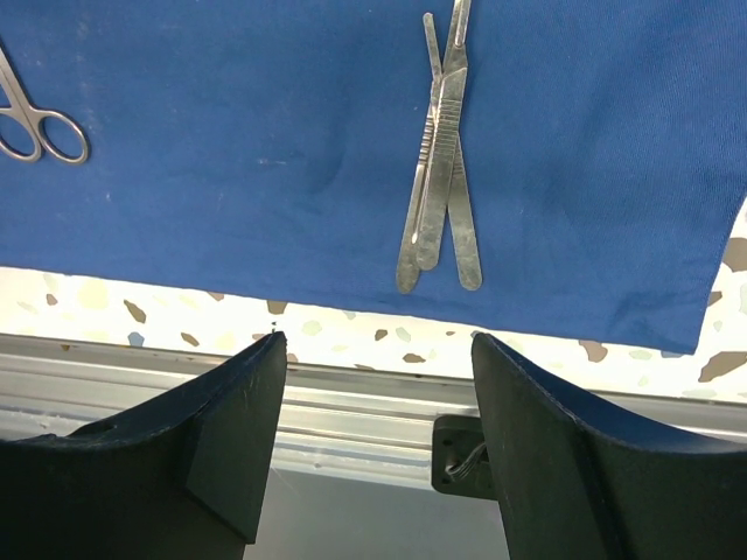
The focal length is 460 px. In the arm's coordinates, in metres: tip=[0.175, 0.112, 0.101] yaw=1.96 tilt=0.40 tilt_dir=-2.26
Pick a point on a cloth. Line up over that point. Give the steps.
Cloth: pixel (252, 127)
Where the gripper would land: (415, 235)
Error right in the image: about -0.075 m
Error up in the image: about 0.048 m
Image right, in the arm's axes = (cos(yaw), sin(yaw)) = (cos(1.96), sin(1.96)) = (-0.379, 0.925)
Image up, in the arm's axes = (-sin(yaw), cos(yaw)) = (-0.925, -0.379)
Move = error right * image right + error up * image up = -0.075 * (-0.379, 0.925) + 0.048 * (-0.925, -0.379) = (-0.016, -0.088) m
Goal = tip + move = (0.175, 0.112) + (-0.016, -0.088) = (0.159, 0.024) m
Length of the move = sqrt((-0.016)^2 + (-0.088)^2) = 0.089 m
Already lined up (within 0.02 m)? 0.089 >= 0.02, so no
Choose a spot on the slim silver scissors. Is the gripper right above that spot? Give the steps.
Slim silver scissors: pixel (32, 117)
Where the gripper would land: (415, 235)
Error right in the image: about -0.190 m
Error up in the image: about 0.050 m
Image right, in the arm's axes = (cos(yaw), sin(yaw)) = (cos(1.96), sin(1.96)) = (-0.379, 0.925)
Image up, in the arm's axes = (-sin(yaw), cos(yaw)) = (-0.925, -0.379)
Move = error right * image right + error up * image up = -0.190 * (-0.379, 0.925) + 0.050 * (-0.925, -0.379) = (0.026, -0.195) m
Goal = tip + move = (0.175, 0.112) + (0.026, -0.195) = (0.201, -0.083) m
Length of the move = sqrt(0.026^2 + (-0.195)^2) = 0.197 m
Lined up (within 0.02 m)? 0.197 >= 0.02, so no
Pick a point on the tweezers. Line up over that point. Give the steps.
Tweezers: pixel (439, 186)
Where the gripper would land: (415, 235)
Error right in the image: about 0.011 m
Error up in the image: about 0.026 m
Image right, in the arm's axes = (cos(yaw), sin(yaw)) = (cos(1.96), sin(1.96)) = (-0.379, 0.925)
Image up, in the arm's axes = (-sin(yaw), cos(yaw)) = (-0.925, -0.379)
Move = error right * image right + error up * image up = 0.011 * (-0.379, 0.925) + 0.026 * (-0.925, -0.379) = (-0.028, 0.000) m
Goal = tip + move = (0.175, 0.112) + (-0.028, 0.000) = (0.147, 0.112) m
Length of the move = sqrt((-0.028)^2 + 0.000^2) = 0.028 m
Already lined up (within 0.02 m)? 0.028 >= 0.02, so no
